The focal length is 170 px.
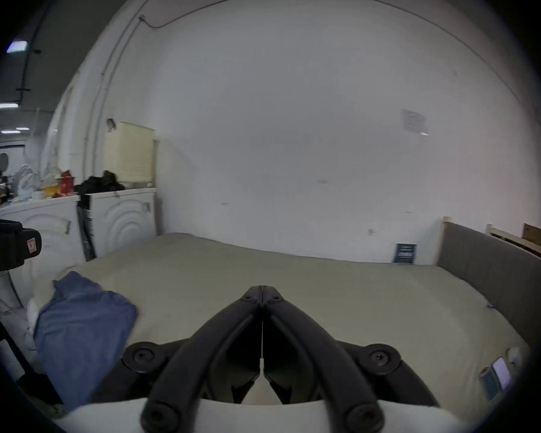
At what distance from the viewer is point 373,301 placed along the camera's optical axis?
1.809ft

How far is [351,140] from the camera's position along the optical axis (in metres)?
0.911

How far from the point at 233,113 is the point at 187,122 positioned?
0.424 m

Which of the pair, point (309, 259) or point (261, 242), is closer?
point (309, 259)

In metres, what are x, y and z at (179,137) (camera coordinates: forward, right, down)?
(1.179, -0.744, -0.652)

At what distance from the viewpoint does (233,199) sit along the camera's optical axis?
45.04 inches

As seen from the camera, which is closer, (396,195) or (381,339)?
(381,339)

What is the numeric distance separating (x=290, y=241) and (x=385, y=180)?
72.4cm

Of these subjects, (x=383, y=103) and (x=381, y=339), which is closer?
(x=381, y=339)

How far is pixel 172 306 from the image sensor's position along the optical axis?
0.465 m

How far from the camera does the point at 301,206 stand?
1044 mm

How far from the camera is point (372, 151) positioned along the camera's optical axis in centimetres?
88.8

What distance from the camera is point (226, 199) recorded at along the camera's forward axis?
1.157m

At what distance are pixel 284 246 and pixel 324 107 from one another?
0.941m

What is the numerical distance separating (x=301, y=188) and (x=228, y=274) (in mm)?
648

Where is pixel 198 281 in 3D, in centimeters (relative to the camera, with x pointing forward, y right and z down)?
(65.2, -30.3, 27.7)

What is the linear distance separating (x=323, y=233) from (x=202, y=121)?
1194 millimetres

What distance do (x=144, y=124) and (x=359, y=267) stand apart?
2190 mm

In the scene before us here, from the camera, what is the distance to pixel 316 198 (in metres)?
1.015

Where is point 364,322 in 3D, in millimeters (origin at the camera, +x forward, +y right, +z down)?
(444, 315, 352)

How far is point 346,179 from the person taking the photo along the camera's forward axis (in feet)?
3.137
